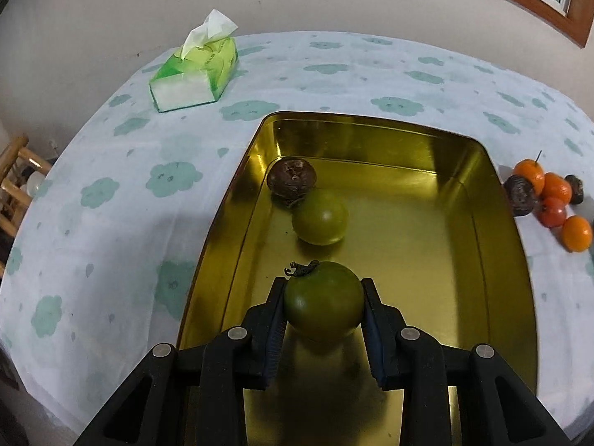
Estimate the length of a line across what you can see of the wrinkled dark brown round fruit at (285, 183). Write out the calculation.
True size ≈ 3.6 cm
Edge pixels: (273, 196), (306, 161)
Size in the image = √((306 − 273)² + (196 − 161)²) = 48 px
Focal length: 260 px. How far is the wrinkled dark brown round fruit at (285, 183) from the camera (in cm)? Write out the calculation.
Distance = focal length × true size ÷ size in the image = 260 × 3.6 ÷ 48 = 19.5 cm
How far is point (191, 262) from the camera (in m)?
0.164
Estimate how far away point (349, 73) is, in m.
0.327
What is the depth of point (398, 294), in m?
0.154
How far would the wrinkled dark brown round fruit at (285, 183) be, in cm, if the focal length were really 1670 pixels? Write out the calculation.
Distance = focal length × true size ÷ size in the image = 1670 × 3.6 ÷ 48 = 125.2 cm
